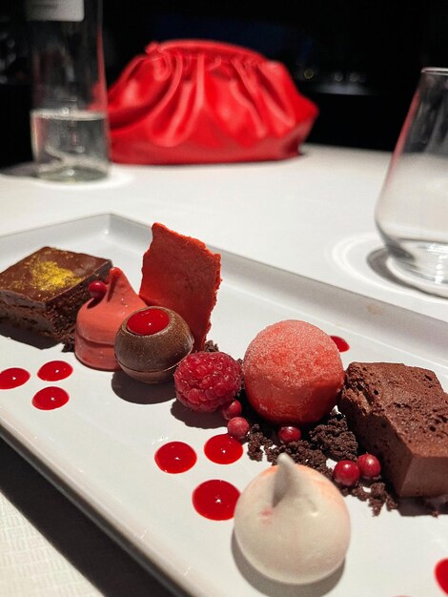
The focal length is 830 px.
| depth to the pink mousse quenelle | 304 mm |
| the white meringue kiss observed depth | 221 mm |
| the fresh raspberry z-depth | 273 mm |
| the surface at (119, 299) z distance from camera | 311 mm |
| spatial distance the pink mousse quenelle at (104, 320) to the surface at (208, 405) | 55 mm |
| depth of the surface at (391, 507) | 243 mm |
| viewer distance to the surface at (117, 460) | 255 mm |
